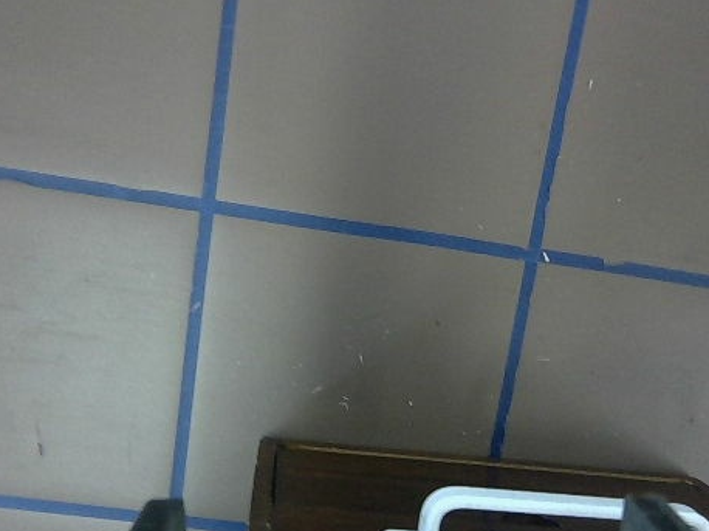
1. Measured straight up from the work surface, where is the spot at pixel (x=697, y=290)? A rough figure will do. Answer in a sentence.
The spot at pixel (x=697, y=290) is 0 millimetres above the work surface.
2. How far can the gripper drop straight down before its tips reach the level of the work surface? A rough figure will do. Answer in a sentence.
To bring its tips level with the work surface, the hand must descend 377 millimetres.
